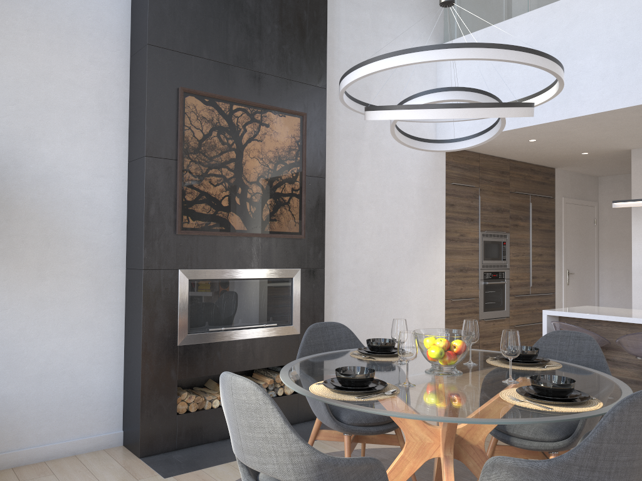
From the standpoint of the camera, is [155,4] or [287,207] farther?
[287,207]

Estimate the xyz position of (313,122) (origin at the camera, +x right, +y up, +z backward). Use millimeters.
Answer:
(-63, 947, -4455)

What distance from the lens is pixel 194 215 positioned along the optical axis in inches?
149

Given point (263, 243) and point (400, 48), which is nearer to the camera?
point (263, 243)

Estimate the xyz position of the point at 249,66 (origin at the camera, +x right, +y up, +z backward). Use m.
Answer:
(-0.53, 1.28, -4.09)

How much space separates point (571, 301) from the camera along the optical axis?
24.8 feet

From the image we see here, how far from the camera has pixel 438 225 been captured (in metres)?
5.88

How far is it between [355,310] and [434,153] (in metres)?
1.94

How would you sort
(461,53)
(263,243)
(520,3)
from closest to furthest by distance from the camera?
(461,53) → (263,243) → (520,3)

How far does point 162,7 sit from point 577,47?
338 centimetres

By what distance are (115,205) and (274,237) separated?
1142 millimetres

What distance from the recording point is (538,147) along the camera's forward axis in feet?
19.7

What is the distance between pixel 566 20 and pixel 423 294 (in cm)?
282

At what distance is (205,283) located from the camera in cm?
386

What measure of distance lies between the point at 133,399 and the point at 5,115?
1.95 meters

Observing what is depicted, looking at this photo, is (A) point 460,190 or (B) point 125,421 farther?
(A) point 460,190

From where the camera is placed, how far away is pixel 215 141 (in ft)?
12.8

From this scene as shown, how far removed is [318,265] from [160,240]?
1.33 metres

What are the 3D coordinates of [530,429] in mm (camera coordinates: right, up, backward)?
(1029, -930, -2736)

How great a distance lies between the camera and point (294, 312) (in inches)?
169

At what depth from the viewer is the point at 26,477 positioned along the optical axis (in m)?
3.22

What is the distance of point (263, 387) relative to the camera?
414 cm

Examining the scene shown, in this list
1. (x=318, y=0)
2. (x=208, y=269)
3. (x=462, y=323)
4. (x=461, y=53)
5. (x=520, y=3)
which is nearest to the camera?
(x=461, y=53)
